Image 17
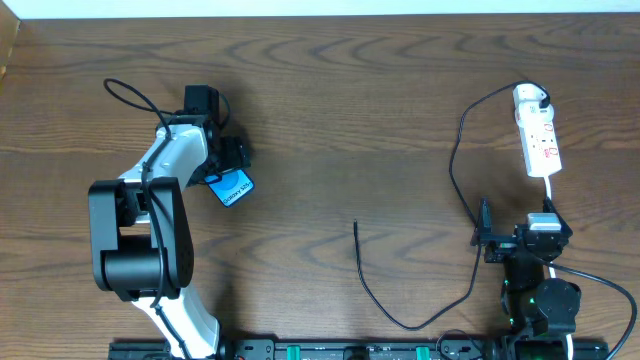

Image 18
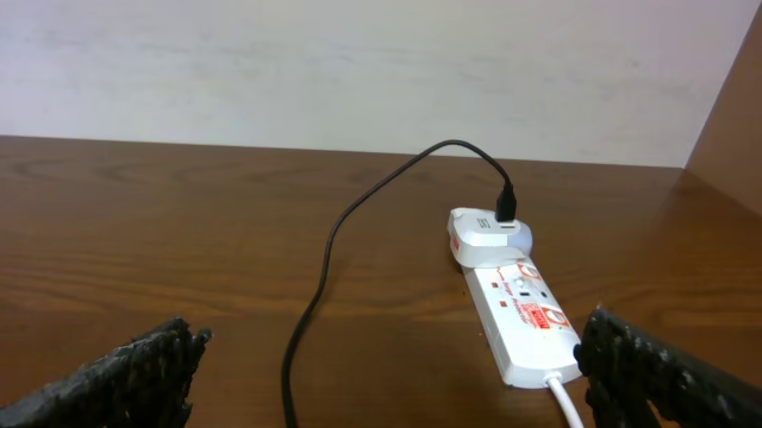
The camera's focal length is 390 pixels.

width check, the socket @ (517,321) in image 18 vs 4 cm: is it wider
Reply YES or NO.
YES

